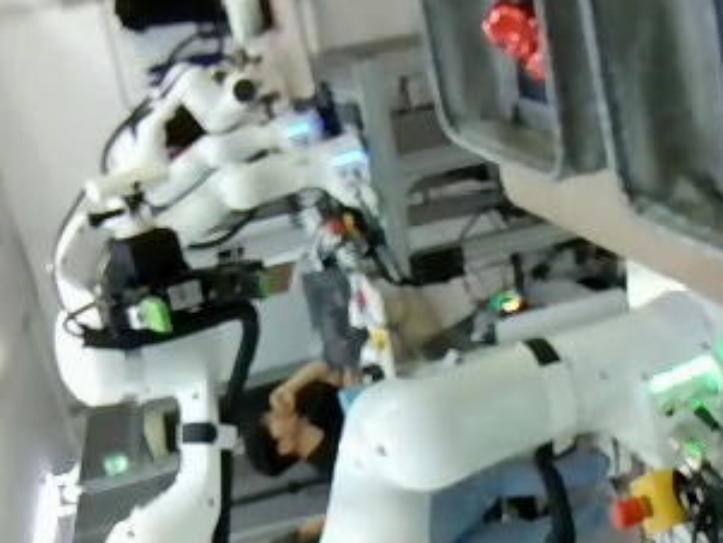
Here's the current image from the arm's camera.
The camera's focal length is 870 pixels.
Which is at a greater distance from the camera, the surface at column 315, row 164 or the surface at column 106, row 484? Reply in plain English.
Between the surface at column 106, row 484 and the surface at column 315, row 164, the one that lies farther from the camera is the surface at column 106, row 484.
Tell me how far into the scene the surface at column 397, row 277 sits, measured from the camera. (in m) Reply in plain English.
Along the camera's viewing axis, the surface at column 397, row 277 is 2.40m out.
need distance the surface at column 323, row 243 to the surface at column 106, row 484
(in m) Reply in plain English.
Going straight from the surface at column 323, row 243 to the surface at column 106, row 484 covers 3.40m.
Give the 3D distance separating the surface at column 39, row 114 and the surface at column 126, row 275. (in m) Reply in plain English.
Taking depth into account, the surface at column 39, row 114 and the surface at column 126, row 275 are 5.78m apart.
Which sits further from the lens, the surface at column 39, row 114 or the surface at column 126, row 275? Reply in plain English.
In terms of distance to the camera, between the surface at column 126, row 275 and the surface at column 39, row 114 the larger belongs to the surface at column 39, row 114.
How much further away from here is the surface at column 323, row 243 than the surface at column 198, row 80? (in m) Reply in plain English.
Along the depth axis, the surface at column 323, row 243 lies beyond the surface at column 198, row 80 by 0.50m.
